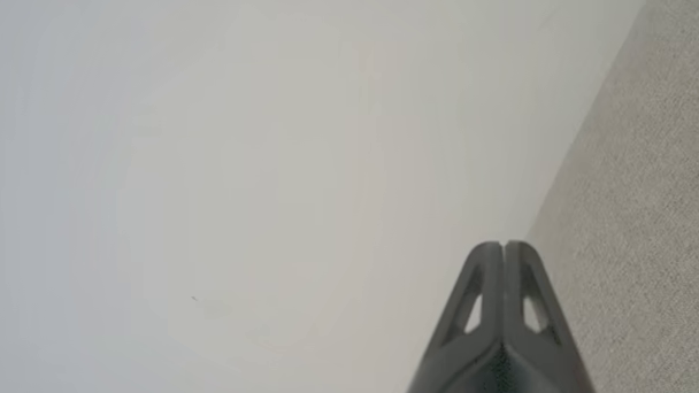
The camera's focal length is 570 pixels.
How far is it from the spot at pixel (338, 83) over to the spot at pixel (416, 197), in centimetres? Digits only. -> 17.0
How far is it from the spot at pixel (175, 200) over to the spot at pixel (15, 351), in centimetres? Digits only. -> 35.6
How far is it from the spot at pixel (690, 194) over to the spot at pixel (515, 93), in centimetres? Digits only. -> 41.5
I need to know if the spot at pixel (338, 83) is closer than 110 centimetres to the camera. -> yes
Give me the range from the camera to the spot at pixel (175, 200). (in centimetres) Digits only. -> 74.3
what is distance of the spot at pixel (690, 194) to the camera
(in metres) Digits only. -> 0.227
